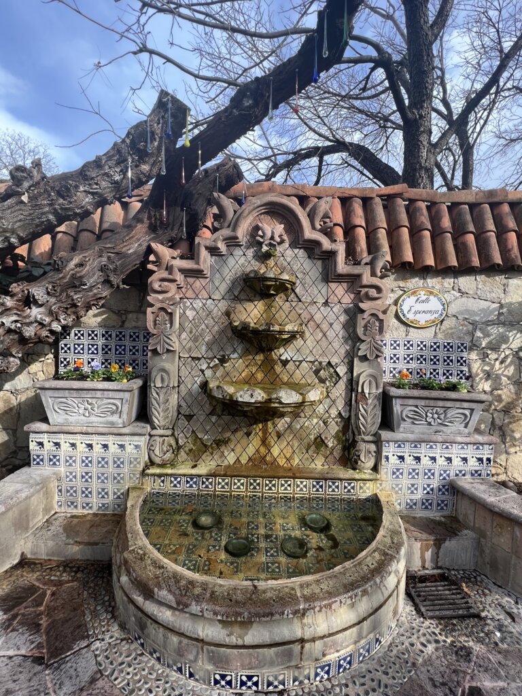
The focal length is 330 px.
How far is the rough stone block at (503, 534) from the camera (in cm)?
269.5
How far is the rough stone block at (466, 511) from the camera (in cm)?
310.1
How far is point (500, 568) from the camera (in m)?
2.720
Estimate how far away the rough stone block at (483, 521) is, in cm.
287.3
